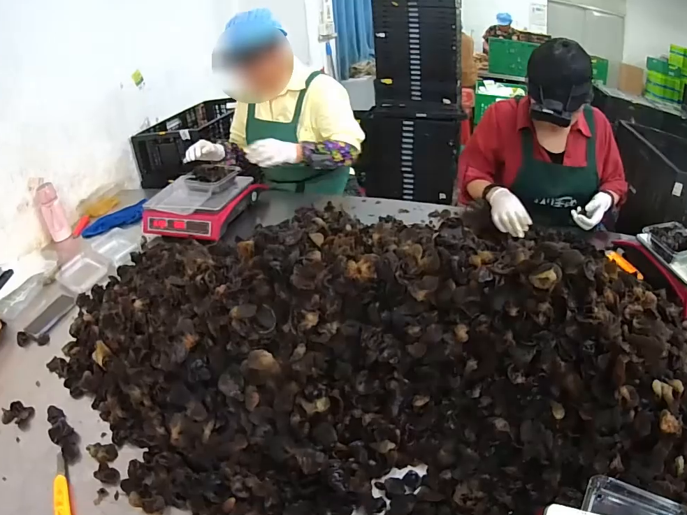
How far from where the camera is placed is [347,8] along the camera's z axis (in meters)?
3.88

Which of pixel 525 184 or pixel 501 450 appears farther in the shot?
pixel 525 184

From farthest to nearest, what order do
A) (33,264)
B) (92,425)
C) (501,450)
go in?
(33,264), (92,425), (501,450)

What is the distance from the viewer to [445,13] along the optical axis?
8.493ft

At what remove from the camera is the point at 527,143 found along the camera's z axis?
1.13 meters

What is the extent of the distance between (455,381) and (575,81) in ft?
2.63

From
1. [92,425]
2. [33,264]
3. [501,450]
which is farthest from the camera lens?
[33,264]

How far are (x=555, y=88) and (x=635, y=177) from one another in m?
0.81

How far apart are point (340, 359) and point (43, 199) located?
1282 mm

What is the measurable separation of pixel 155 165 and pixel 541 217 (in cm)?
153.3

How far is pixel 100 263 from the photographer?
1.12 meters

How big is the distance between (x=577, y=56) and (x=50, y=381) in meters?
1.49

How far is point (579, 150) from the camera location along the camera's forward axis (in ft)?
3.61

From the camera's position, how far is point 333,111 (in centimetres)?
142.3

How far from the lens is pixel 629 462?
1.526 ft

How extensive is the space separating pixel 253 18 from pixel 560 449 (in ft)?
4.54

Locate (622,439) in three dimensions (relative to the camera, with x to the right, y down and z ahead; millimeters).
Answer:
(413, 249, 486)

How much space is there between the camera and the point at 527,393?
583 millimetres

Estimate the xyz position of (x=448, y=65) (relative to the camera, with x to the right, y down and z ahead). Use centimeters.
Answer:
(74.5, -139.4, 280.3)

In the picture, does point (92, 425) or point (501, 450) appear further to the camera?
point (92, 425)

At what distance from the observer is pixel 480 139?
120.8cm

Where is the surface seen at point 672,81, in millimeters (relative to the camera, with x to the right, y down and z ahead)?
(4592, -2692, 4362)

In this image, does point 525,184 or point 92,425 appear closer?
point 92,425
